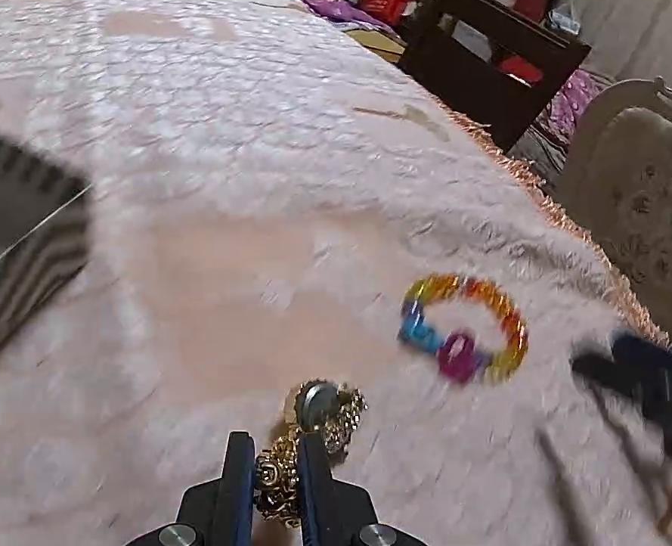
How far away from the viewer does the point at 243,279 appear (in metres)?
0.19

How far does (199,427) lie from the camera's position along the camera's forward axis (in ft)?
0.45

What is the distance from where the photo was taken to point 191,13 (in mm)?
481

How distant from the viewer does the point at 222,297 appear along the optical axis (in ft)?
0.59

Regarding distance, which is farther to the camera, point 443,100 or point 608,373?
point 443,100

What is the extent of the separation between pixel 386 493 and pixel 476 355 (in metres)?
0.09

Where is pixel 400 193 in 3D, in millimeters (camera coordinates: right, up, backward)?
(42, 51, -297)

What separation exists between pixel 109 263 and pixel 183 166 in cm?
8.4

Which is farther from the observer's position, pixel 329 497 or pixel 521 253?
pixel 521 253

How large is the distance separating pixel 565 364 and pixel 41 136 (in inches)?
12.77

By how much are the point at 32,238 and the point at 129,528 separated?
0.304ft

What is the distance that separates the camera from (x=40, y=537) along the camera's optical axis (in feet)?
0.30

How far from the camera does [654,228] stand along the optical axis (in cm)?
67.6

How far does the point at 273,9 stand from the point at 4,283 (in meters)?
0.64

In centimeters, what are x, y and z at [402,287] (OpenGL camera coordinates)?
(3.3, -0.7, -22.7)

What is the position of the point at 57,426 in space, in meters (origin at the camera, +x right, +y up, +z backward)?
(-0.084, -0.045, -0.118)

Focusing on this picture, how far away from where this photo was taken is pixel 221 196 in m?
0.23

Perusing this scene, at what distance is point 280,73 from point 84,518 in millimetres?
387

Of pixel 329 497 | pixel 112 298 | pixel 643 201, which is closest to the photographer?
pixel 329 497

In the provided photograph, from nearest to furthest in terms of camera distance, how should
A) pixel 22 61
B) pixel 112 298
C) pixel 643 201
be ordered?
pixel 112 298 < pixel 22 61 < pixel 643 201

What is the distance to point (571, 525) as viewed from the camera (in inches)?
6.41

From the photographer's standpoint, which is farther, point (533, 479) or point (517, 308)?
point (517, 308)

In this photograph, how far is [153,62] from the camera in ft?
1.10
